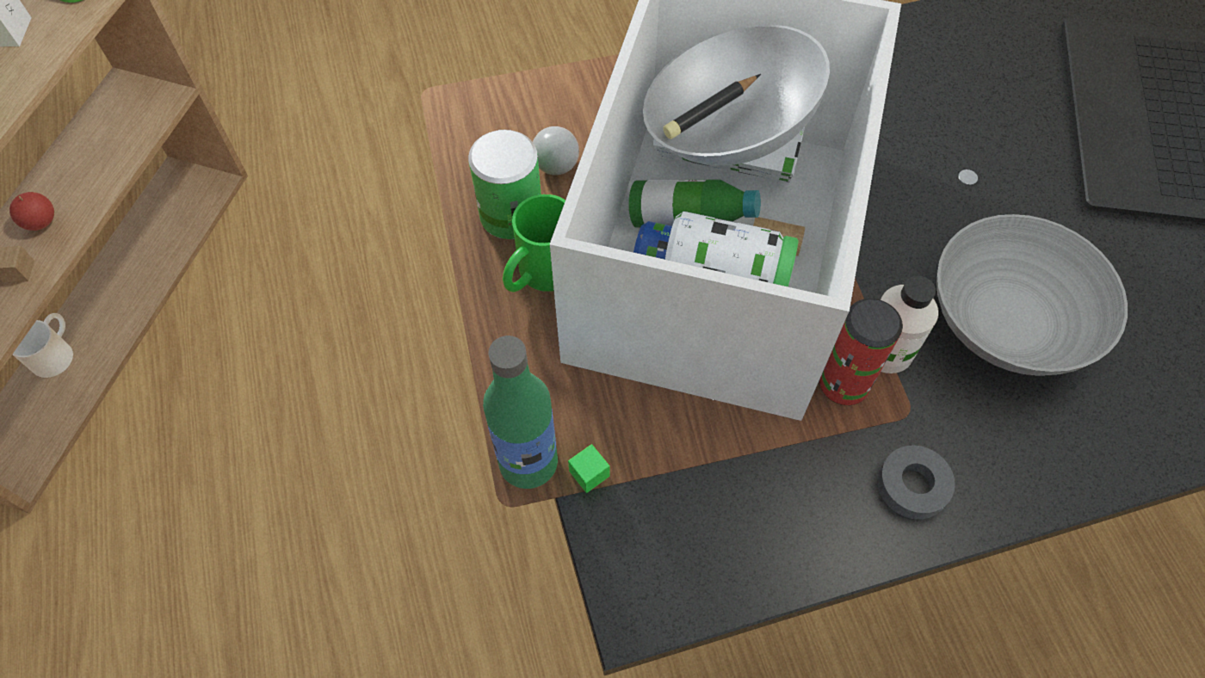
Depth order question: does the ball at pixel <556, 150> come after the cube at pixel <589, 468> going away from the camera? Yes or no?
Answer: yes
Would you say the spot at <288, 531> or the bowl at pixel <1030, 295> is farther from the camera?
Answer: spot at <288, 531>
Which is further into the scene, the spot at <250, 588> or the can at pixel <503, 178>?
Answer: spot at <250, 588>
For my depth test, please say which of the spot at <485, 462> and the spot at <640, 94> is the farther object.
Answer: spot at <485, 462>
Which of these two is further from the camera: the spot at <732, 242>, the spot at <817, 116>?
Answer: spot at <817, 116>
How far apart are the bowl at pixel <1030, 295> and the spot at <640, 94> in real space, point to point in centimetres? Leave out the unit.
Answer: 48.8
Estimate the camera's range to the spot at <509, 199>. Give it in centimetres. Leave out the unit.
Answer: 102.0
